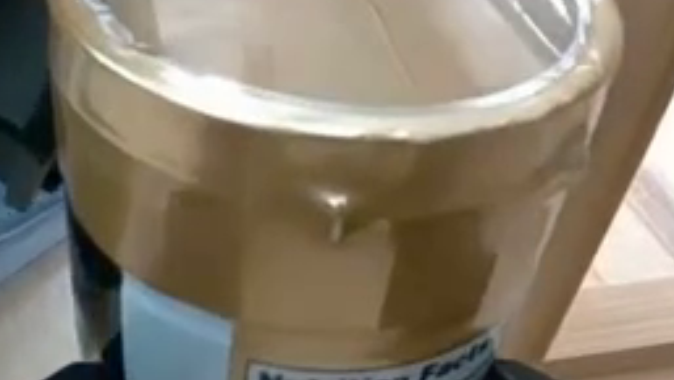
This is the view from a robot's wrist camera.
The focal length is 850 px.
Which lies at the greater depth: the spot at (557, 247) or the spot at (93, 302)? spot at (557, 247)
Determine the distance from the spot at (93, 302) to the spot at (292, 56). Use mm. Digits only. 36
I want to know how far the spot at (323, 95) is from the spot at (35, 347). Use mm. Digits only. 122
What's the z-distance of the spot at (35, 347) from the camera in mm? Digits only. 180
